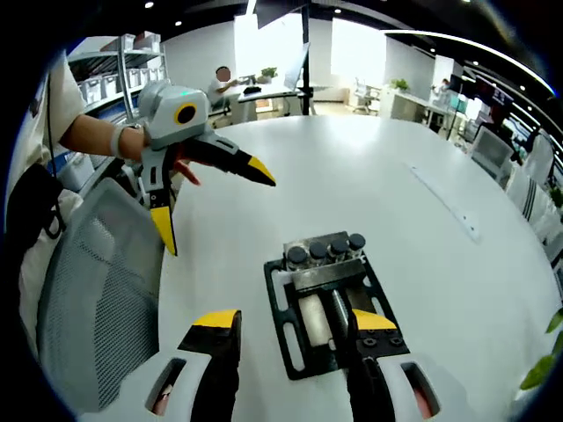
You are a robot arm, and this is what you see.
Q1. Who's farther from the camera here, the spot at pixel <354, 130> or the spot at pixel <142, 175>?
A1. the spot at pixel <354, 130>

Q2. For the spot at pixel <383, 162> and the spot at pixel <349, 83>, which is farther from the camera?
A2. the spot at pixel <349, 83>

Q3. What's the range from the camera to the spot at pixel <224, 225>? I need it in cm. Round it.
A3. 29 cm

